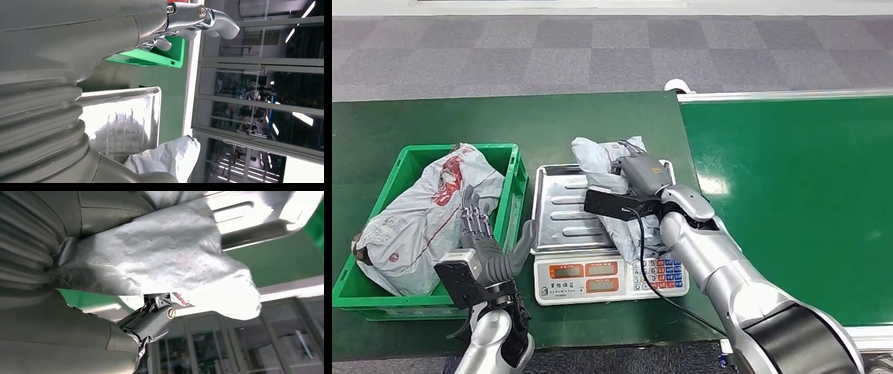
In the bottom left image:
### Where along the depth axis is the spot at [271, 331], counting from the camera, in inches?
67.5 in

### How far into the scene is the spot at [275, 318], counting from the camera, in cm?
173.2 cm

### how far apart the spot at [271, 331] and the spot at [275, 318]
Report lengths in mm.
137 mm

